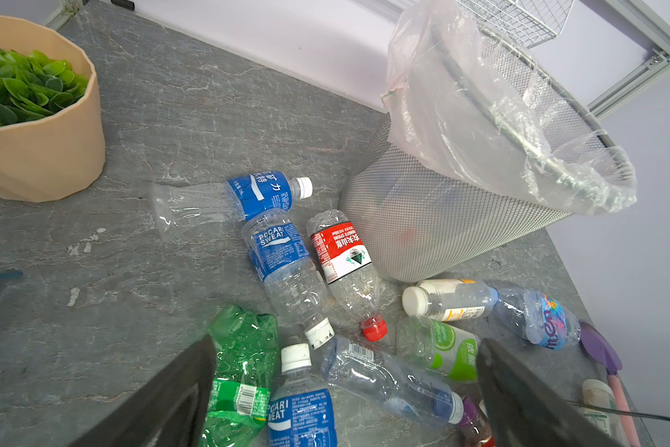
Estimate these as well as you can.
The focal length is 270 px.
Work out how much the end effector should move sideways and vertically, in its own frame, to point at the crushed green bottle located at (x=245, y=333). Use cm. Move 9.3 cm left and 14.5 cm down.
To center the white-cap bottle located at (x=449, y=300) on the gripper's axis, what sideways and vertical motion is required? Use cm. Go 16.6 cm right and 20.6 cm down.
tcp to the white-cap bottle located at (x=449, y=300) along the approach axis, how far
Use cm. Around 23.0 cm to go.
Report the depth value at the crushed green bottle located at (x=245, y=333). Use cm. It's 27.4 cm away.
